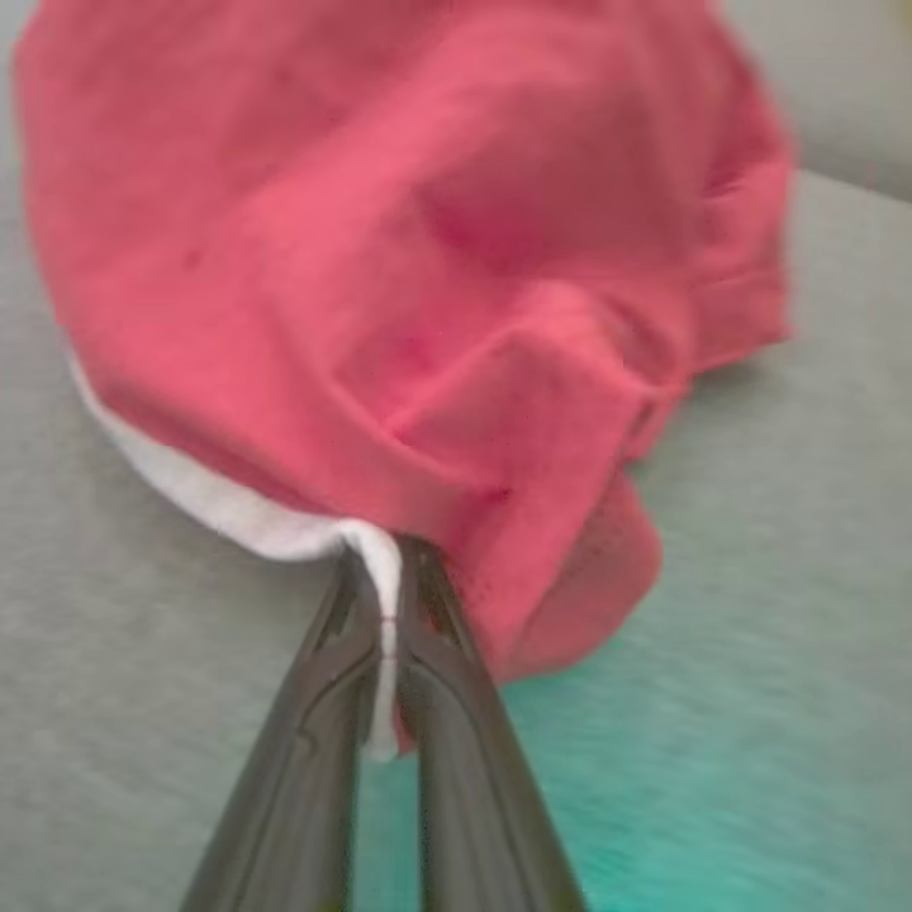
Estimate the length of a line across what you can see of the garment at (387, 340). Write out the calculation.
True size ≈ 15.2 cm
Opposite edges: (69, 340), (777, 340)
Size in the image = 777 - 69 = 708 px
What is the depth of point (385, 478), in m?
0.095
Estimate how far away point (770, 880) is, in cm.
9.2
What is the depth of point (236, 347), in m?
0.105
